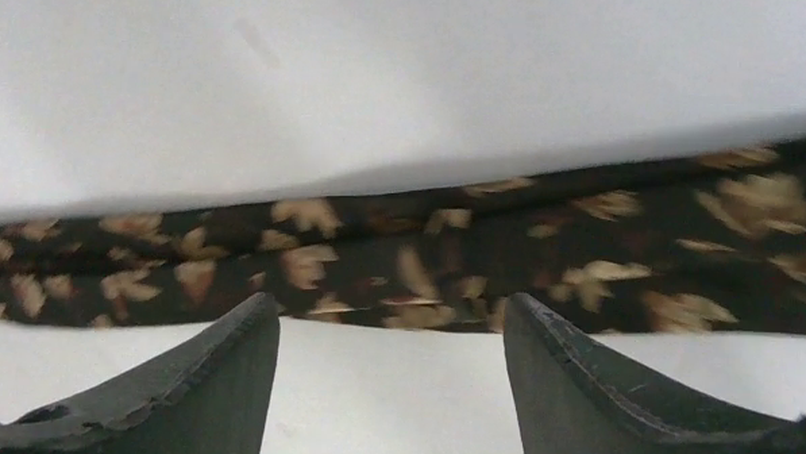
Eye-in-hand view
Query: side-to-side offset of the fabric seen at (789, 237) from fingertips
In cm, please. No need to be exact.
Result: My estimate is 13 cm to the right.
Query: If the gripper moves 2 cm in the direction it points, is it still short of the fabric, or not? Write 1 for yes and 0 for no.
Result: 1
